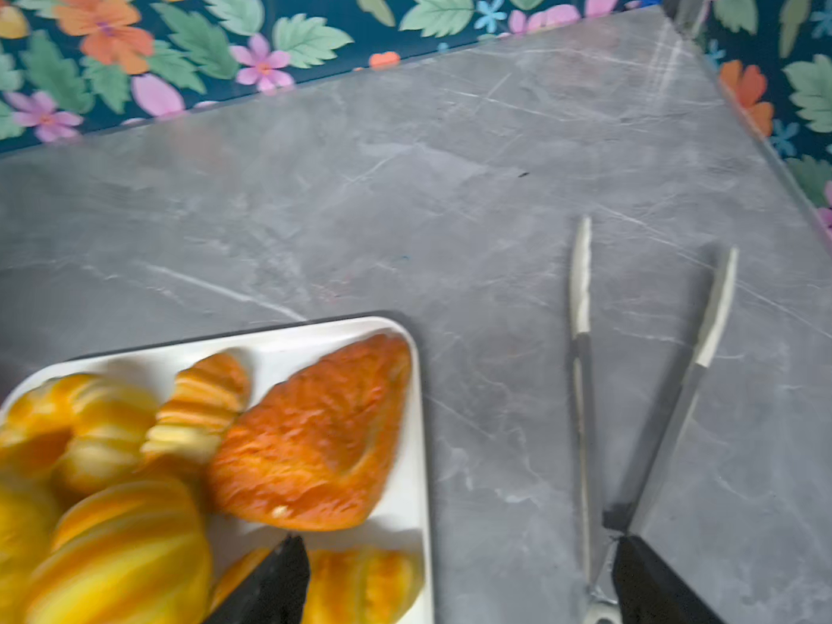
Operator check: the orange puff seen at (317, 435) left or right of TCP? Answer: left
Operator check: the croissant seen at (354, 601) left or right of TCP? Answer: left
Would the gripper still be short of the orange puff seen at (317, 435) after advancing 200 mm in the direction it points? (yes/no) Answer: No
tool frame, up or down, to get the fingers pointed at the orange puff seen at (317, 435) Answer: down
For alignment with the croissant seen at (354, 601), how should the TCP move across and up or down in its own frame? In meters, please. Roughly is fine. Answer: left by 0.05 and down by 0.12
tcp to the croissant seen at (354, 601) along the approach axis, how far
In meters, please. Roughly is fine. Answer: 0.06
